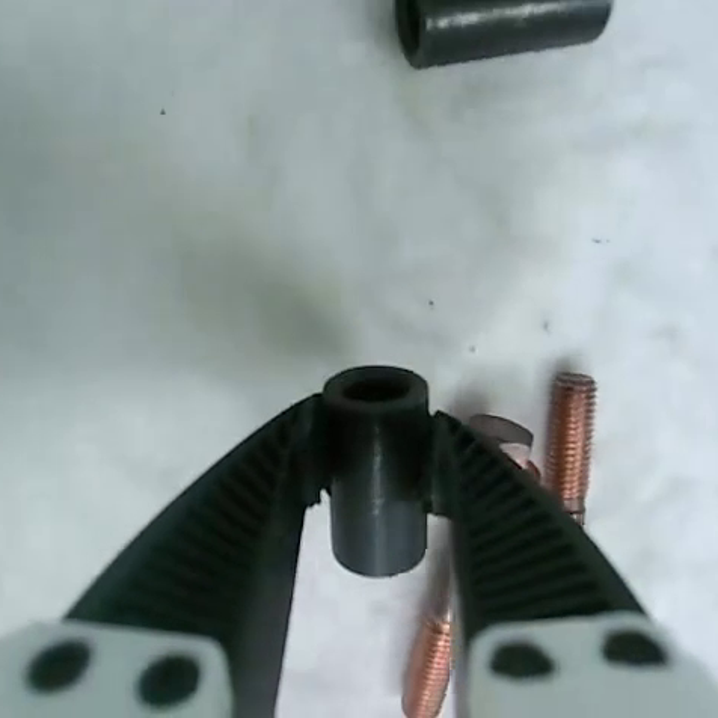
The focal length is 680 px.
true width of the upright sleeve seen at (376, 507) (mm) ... 21
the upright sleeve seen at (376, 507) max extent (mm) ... 42
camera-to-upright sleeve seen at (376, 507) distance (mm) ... 129
